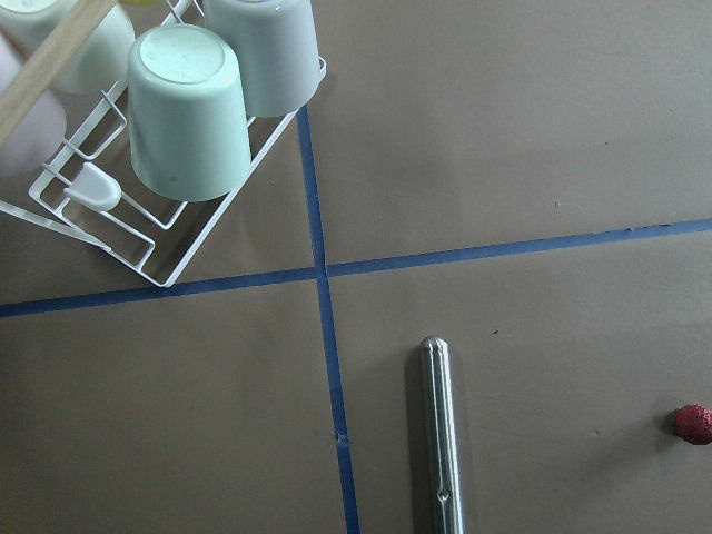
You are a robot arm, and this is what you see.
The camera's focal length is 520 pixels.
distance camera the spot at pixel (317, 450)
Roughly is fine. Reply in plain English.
From the viewpoint of this photo, the spot at pixel (317, 450) is 406mm away.
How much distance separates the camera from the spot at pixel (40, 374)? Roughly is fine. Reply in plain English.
In this image, the depth of the spot at pixel (40, 374) is roughly 399mm.
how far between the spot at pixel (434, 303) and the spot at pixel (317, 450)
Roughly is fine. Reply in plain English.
Between the spot at pixel (434, 303) and the spot at pixel (317, 450), the distance is 149mm.
